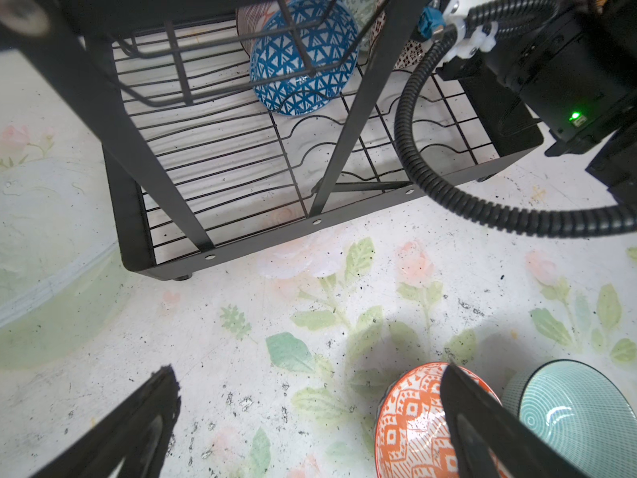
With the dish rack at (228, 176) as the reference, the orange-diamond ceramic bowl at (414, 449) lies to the right in the picture.
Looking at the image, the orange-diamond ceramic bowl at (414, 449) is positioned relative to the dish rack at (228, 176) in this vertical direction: down.
